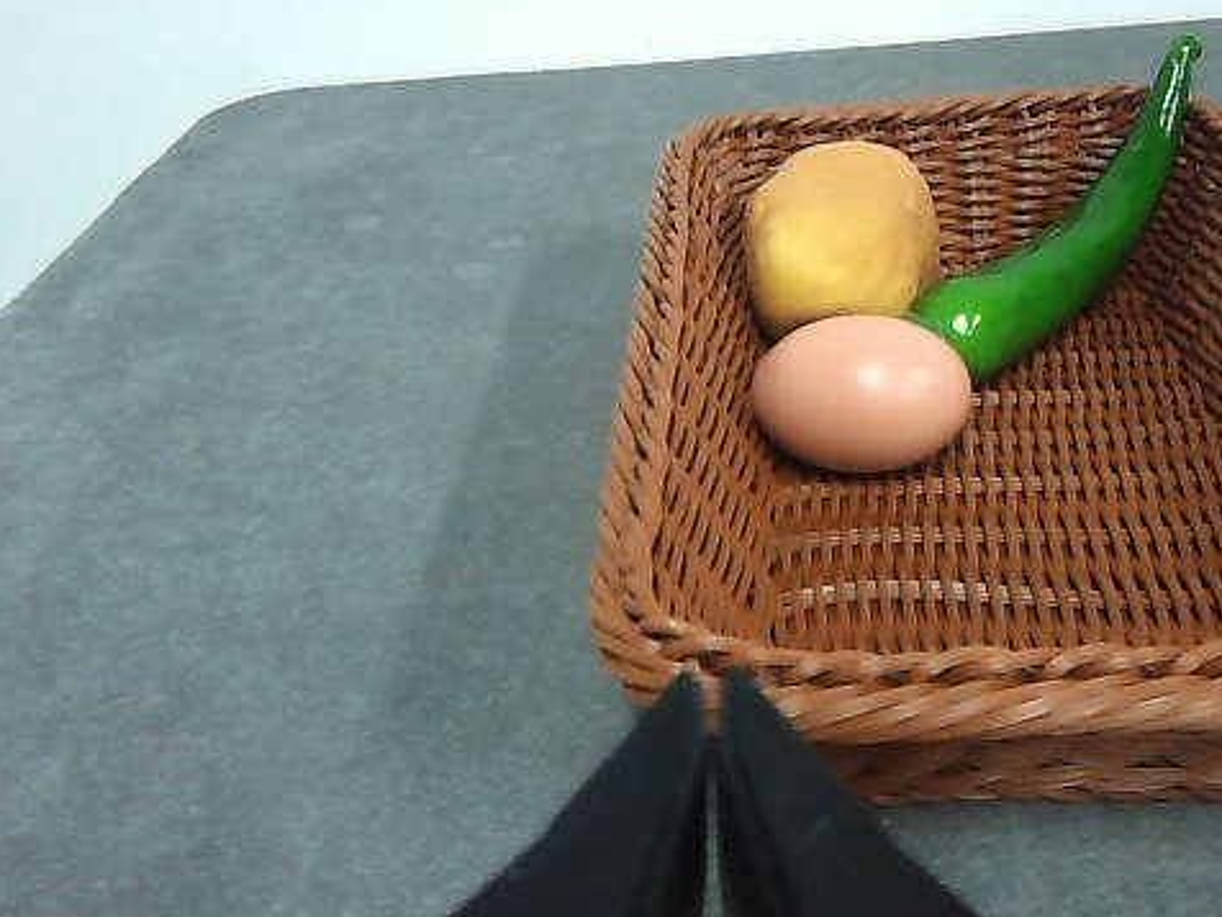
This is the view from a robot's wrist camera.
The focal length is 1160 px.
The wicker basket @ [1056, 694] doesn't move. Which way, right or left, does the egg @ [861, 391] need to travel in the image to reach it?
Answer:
Right
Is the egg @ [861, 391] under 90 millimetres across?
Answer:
Yep
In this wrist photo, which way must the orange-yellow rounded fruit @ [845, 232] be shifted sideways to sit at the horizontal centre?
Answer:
Left
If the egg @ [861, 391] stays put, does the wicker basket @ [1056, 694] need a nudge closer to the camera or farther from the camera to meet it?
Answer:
Farther
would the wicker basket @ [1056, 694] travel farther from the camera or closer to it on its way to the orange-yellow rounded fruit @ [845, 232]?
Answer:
Farther
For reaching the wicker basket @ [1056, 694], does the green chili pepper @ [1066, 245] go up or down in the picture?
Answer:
Down
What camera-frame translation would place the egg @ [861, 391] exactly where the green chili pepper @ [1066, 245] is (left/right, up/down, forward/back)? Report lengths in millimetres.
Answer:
Right by 74 millimetres, up by 49 millimetres, forward by 67 millimetres
